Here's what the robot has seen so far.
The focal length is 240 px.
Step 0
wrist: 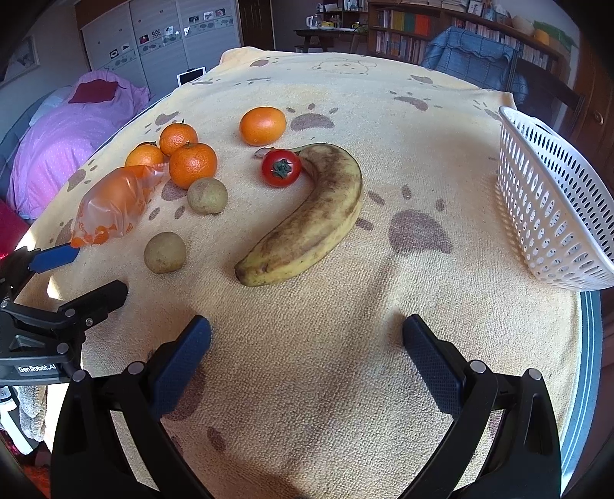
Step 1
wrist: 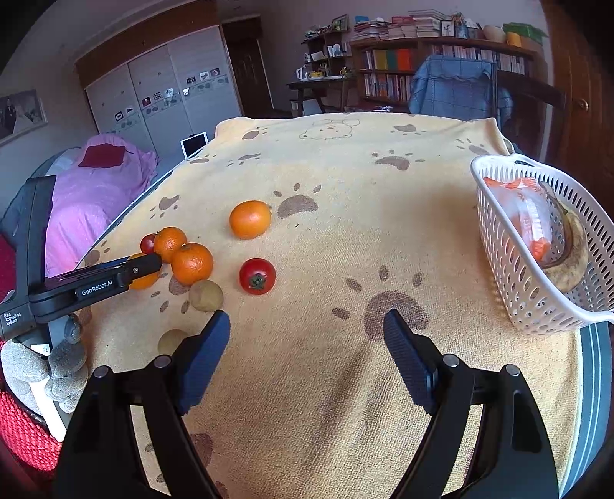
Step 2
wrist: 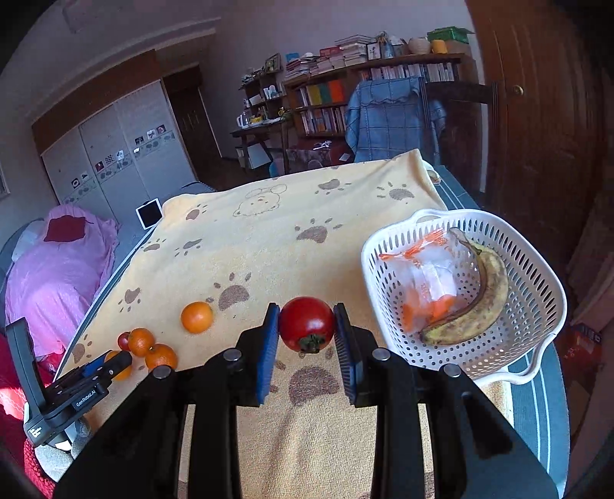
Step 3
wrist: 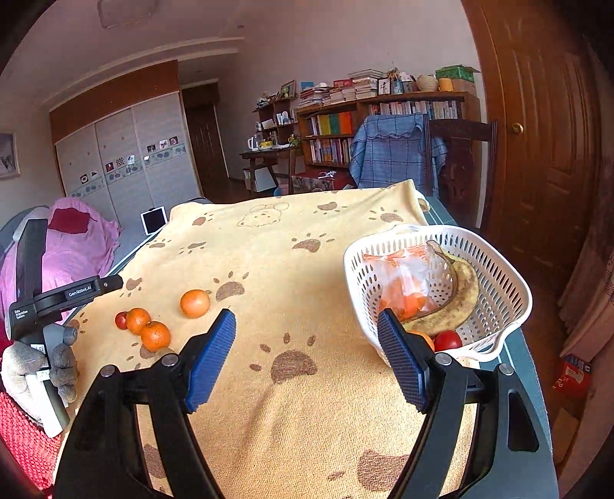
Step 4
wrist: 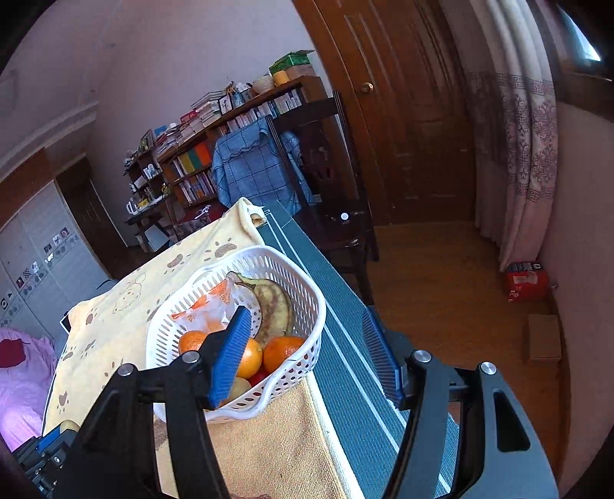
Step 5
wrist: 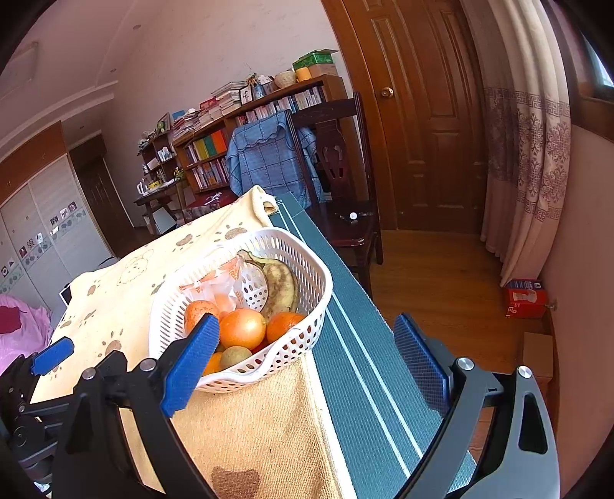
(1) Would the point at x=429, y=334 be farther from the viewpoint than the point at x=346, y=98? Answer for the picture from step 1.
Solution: No.
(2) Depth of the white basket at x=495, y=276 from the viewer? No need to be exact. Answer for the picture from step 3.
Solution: 18 centimetres.
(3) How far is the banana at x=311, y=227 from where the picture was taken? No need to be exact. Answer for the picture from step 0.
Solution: 11 centimetres.
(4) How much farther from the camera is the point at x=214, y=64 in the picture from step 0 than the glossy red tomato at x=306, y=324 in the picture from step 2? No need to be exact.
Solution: 243 centimetres.
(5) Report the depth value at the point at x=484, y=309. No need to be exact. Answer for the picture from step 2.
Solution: 16 centimetres.
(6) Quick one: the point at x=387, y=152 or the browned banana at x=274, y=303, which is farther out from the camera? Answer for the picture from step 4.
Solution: The point at x=387, y=152.
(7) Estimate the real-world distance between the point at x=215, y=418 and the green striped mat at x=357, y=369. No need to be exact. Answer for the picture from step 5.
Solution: 14 centimetres.
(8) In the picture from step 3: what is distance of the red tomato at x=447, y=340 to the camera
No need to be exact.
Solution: 17 centimetres.
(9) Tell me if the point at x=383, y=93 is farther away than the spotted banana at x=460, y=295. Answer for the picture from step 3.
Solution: Yes.
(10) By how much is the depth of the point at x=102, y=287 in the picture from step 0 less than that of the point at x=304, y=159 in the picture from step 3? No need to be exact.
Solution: 213 centimetres.
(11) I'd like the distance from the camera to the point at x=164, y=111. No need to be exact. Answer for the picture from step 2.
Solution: 274 centimetres.
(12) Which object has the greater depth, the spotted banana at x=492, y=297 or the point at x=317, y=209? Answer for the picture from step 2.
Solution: The point at x=317, y=209.
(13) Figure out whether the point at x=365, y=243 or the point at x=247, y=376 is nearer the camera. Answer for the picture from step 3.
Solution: The point at x=247, y=376.
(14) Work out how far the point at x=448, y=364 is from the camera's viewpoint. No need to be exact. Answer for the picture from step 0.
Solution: 7 centimetres.
